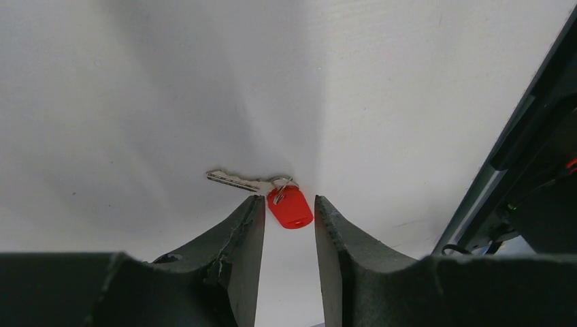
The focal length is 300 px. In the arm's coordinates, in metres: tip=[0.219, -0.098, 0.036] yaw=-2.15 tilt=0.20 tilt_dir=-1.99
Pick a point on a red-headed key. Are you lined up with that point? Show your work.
Red-headed key: at (291, 210)
Where the gripper would land: (282, 170)
Error right in the image ≈ 0.004 m
Error up in the image ≈ -0.027 m
Image right, in the arm's axes = (cos(yaw), sin(yaw)) = (cos(-2.15), sin(-2.15)) = (-0.547, -0.837)
Image up, in the arm's axes = (-sin(yaw), cos(yaw)) = (0.837, -0.547)
Move = error right * image right + error up * image up = 0.004 * (-0.547, -0.837) + (-0.027) * (0.837, -0.547) = (-0.025, 0.011) m
New position = tip + move = (0.219, -0.098) + (-0.025, 0.011) = (0.194, -0.087) m
Distance to move = sqrt((-0.025)^2 + 0.011^2) = 0.027 m
Lined up (within 0.02 m)? 0.027 >= 0.02, so no
